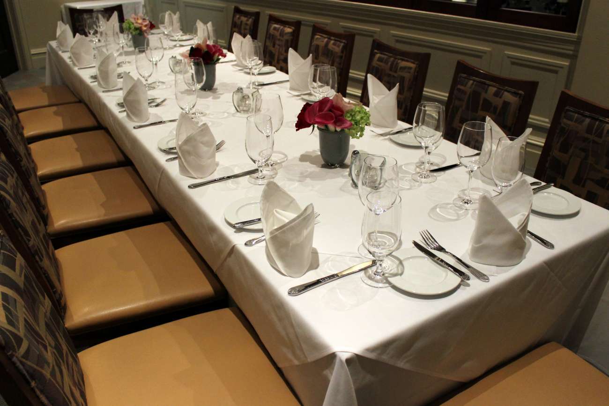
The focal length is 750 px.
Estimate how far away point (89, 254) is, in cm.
207.8
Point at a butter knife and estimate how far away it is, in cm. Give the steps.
Location: (329, 278)
Edge pixels: (287, 293), (375, 261)
Size in the image = sqrt((375 - 287)^2 + (293 - 261)^2) = 94 px
Real size: about 18.8 cm
Distance from the camera = focal length * real size / size in the image = 750 * 18.8 / 94 = 150.0 cm
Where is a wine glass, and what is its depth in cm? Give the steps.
Location: (382, 234)
Edge pixels: (377, 286), (384, 190)
Size in the image = sqrt((384 - 377)^2 + (286 - 190)^2) = 96 px
Real size: about 18.8 cm
Distance from the camera = focal length * real size / size in the image = 750 * 18.8 / 96 = 146.9 cm
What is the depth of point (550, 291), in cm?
163.0
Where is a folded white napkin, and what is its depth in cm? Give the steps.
Location: (286, 231)
Edge pixels: (273, 182), (298, 277)
Size in the image = sqrt((298 - 273)^2 + (277 - 182)^2) = 98 px
Real size: about 20.0 cm
Distance from the camera = focal length * real size / size in the image = 750 * 20.0 / 98 = 153.1 cm
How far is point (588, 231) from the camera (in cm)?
168.3
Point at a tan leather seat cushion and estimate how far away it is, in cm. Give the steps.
Location: (133, 277)
Edge pixels: (63, 286), (208, 267)
Size in the image = sqrt((208 - 63)^2 + (286 - 267)^2) = 146 px
Real size: about 38.5 cm
Distance from the camera = focal length * real size / size in the image = 750 * 38.5 / 146 = 197.8 cm
